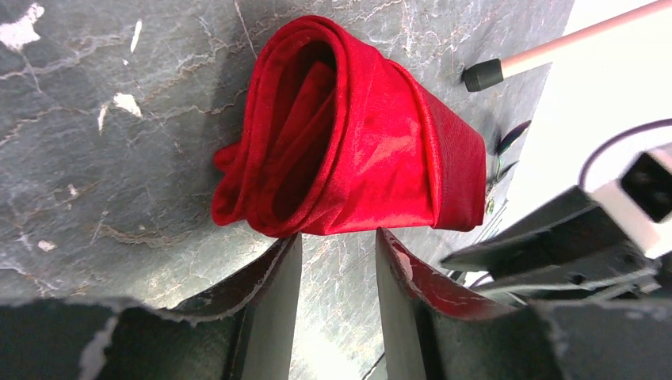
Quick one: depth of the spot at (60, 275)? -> 9.3 centimetres
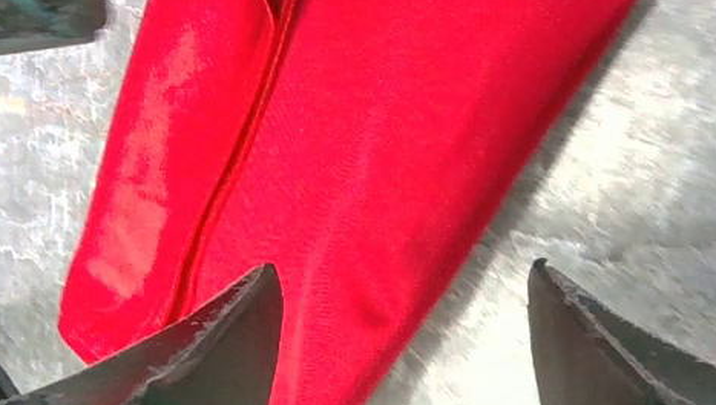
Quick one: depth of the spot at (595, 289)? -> 15.7 centimetres
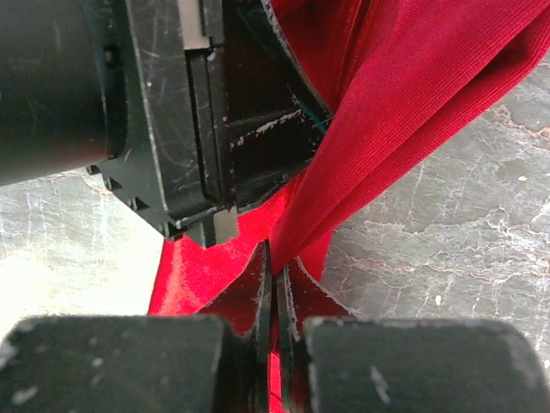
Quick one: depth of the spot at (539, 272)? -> 18.8 centimetres
